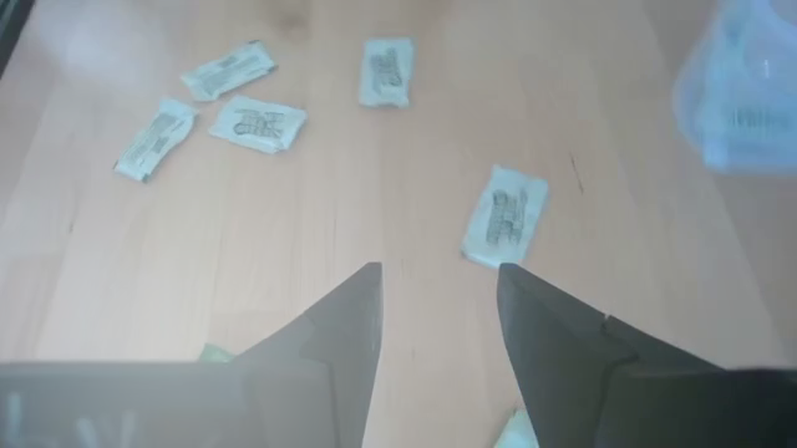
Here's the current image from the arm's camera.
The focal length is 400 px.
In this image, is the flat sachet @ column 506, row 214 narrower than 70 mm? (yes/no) yes
